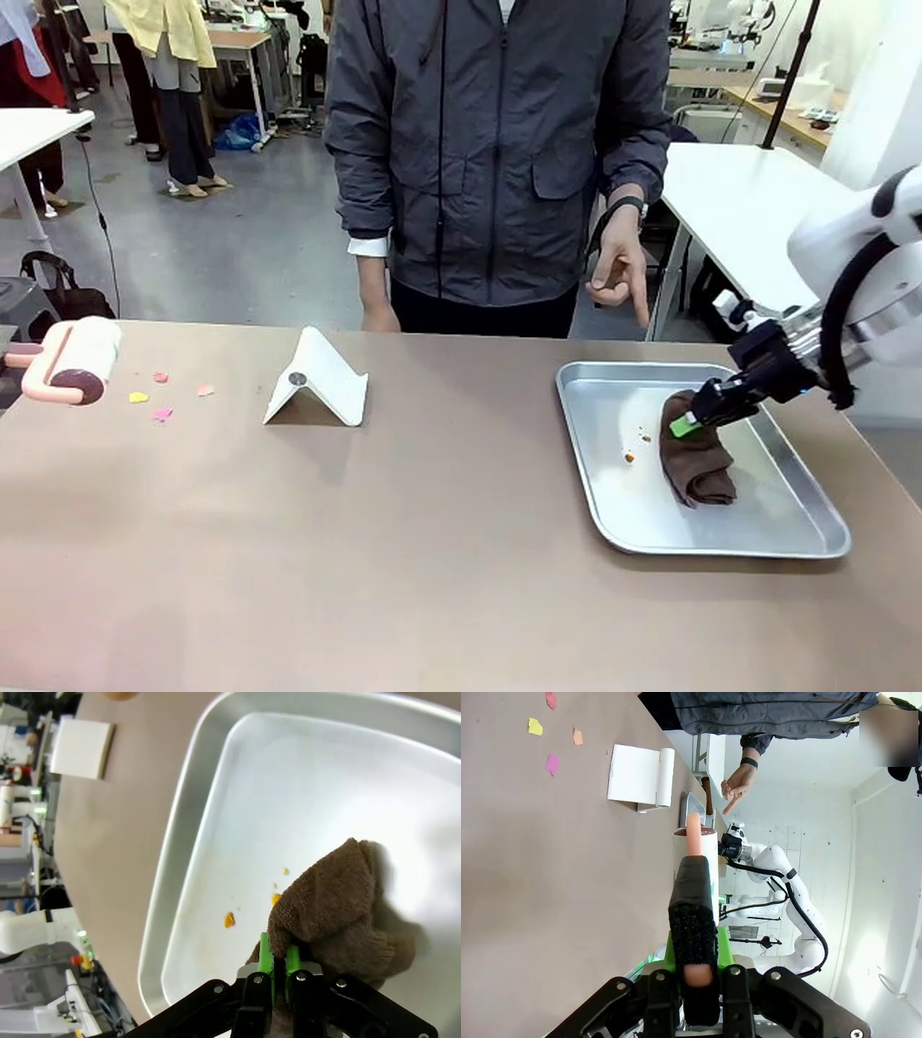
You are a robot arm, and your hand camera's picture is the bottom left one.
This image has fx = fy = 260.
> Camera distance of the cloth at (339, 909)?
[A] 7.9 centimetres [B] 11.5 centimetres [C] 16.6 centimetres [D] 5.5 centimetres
[B] 11.5 centimetres
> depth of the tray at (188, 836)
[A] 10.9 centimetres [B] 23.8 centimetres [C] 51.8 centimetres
[B] 23.8 centimetres
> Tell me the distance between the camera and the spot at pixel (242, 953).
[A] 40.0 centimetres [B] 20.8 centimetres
[B] 20.8 centimetres
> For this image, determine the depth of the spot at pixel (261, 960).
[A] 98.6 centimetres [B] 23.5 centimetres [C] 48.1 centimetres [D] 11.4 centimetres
[D] 11.4 centimetres
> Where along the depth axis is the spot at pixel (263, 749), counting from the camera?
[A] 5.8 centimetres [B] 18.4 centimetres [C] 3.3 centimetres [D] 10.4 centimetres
[B] 18.4 centimetres
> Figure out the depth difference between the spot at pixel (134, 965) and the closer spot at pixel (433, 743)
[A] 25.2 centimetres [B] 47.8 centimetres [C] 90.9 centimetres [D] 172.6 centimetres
[A] 25.2 centimetres
